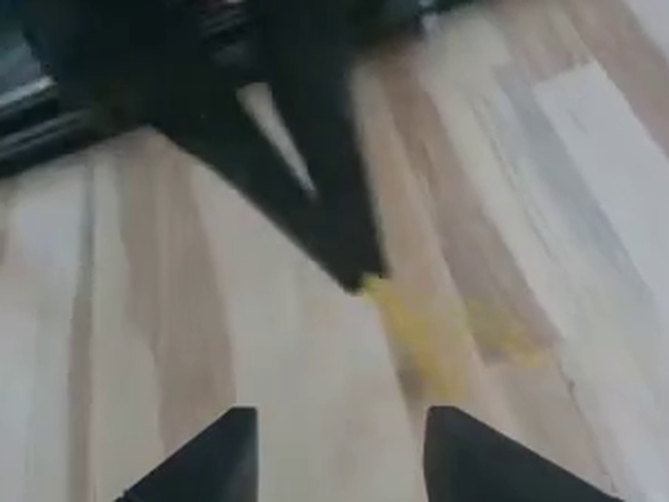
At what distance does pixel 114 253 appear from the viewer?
48.8cm

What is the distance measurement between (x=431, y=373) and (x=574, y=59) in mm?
241

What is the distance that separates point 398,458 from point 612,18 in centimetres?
33.1

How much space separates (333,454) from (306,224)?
228 mm

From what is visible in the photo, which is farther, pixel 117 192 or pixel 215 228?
pixel 117 192

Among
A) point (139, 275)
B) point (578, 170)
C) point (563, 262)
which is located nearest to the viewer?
point (563, 262)

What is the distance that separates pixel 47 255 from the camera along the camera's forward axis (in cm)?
50.5

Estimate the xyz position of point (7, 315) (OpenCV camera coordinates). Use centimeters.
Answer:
(-22.5, 4.4, 47.8)

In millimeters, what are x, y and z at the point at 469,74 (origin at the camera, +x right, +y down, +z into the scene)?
(89, -117, 504)

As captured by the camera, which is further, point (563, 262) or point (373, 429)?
point (563, 262)

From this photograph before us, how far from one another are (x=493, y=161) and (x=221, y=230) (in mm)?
175

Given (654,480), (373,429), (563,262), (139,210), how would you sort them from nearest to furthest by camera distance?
(654,480) < (373,429) < (563,262) < (139,210)

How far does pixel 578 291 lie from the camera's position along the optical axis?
1.252 ft

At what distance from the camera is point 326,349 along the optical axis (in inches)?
15.65

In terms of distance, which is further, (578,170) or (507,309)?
(578,170)

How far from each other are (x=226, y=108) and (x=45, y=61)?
0.120 feet

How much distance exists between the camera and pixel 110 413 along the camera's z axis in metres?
0.406

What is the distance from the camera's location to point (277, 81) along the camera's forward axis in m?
0.153

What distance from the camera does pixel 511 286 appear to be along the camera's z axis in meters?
0.393

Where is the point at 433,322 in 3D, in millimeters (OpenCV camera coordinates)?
(52, 39, 391)

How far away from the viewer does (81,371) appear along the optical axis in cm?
43.1

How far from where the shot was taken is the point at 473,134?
0.469 m

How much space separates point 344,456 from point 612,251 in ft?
0.578
